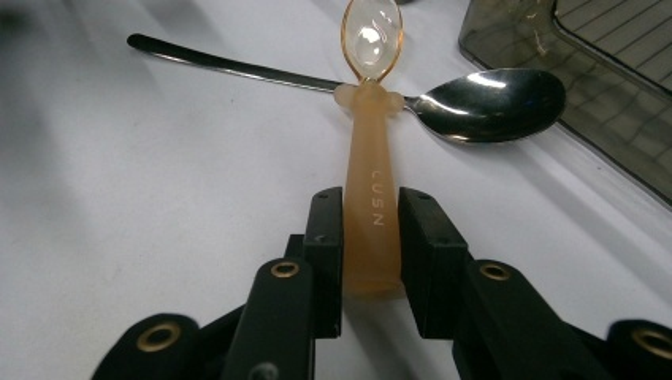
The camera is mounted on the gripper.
Along the viewing direction, how far away is the steel spoon at 476,95? Roughly is fine.
roughly 125 mm

Along the viewing direction, how far away is the amber plastic spoon at 371,182? Roughly is fine.
roughly 90 mm

Along the viewing direction, how far away is the spot at pixel 609,35? Roughly is fine.
roughly 159 mm

